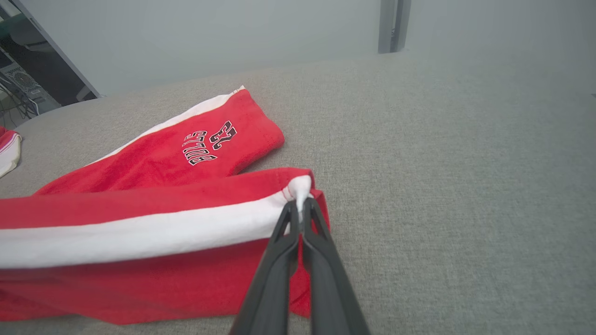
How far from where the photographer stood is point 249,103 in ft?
0.940

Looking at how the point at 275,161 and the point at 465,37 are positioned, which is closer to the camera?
the point at 275,161

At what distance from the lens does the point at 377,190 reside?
7.66 inches

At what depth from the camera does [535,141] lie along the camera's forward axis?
0.204 meters

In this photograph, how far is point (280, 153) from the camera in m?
0.237

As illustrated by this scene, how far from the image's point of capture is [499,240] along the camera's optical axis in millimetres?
157

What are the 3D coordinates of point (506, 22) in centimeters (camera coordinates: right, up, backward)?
(50.7, 35.2, -53.8)

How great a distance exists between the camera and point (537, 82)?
0.262m

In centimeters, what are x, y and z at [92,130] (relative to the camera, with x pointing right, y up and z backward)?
(-31.4, 5.5, -34.6)

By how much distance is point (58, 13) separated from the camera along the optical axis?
606 millimetres

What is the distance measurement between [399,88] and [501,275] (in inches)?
8.61

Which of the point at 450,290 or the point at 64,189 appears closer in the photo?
the point at 450,290

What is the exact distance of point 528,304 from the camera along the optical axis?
5.21 inches

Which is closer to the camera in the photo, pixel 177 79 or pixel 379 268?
pixel 379 268

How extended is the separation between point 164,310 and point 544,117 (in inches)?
14.86

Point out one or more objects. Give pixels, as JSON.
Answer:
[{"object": "garment", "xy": [140, 224]}]

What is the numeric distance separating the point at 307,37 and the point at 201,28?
0.937ft

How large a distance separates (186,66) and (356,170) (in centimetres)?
70.6
